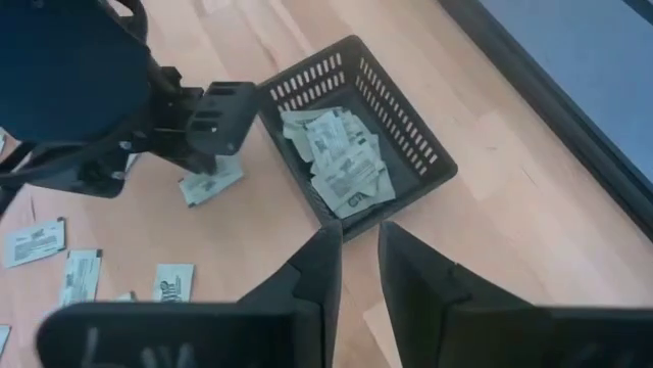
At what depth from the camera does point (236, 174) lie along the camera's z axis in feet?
1.069

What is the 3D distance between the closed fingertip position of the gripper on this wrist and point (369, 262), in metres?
0.193

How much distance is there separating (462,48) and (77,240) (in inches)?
17.04

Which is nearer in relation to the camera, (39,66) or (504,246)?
(39,66)

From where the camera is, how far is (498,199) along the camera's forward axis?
0.299 m

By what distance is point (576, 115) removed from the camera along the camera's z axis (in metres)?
0.295

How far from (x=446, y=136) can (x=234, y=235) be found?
223 mm

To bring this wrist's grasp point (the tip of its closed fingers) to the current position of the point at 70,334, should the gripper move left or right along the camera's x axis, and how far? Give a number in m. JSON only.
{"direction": "left", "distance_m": 0.038}

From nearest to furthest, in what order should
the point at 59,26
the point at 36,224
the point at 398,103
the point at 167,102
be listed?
the point at 59,26 → the point at 167,102 → the point at 398,103 → the point at 36,224

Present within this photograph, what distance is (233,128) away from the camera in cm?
21.9

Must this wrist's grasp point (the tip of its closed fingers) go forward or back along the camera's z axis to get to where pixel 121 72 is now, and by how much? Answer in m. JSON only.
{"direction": "forward", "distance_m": 0.039}

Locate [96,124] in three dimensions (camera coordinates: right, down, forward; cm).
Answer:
(-10.8, -2.8, 15.5)

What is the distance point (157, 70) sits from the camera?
231 mm

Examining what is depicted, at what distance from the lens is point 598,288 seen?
0.272 metres

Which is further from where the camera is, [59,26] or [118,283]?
[118,283]

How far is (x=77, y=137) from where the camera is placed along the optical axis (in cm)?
15.4

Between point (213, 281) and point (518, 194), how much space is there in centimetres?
28.6

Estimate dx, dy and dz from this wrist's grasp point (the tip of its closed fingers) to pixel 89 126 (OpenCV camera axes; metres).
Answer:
(-0.121, -0.045, 0.044)

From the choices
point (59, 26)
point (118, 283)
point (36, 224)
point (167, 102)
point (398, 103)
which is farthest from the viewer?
point (36, 224)

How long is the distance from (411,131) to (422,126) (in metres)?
0.018

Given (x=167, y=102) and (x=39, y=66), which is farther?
(x=167, y=102)

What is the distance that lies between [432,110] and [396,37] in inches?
3.70

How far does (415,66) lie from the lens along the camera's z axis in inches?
13.52

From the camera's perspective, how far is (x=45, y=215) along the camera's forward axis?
1.086 ft

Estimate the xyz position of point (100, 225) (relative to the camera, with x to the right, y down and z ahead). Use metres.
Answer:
(-0.220, 0.041, 0.323)

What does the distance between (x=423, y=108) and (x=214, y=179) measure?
21.8 centimetres

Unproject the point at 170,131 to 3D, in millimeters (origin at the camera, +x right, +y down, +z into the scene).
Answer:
(-112, -38, 239)
